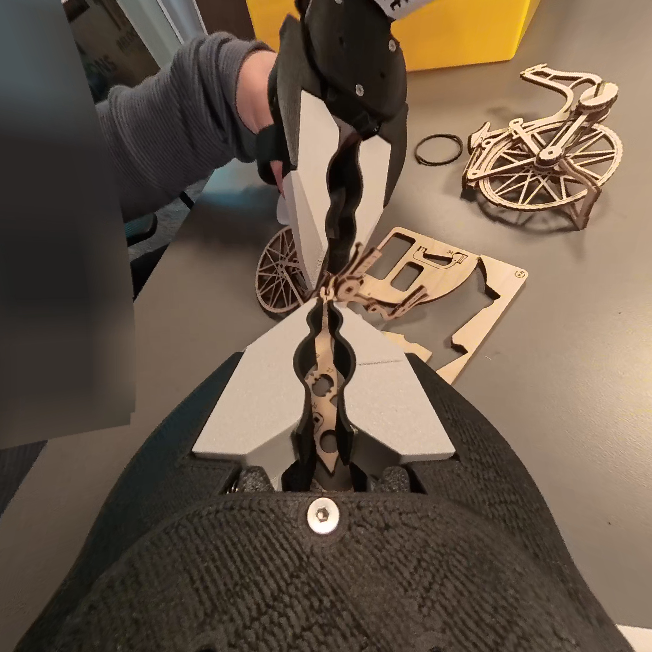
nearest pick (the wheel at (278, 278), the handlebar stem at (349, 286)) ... the handlebar stem
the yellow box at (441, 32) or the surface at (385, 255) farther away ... the yellow box at (441, 32)
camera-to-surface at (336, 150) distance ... 15.5 centimeters
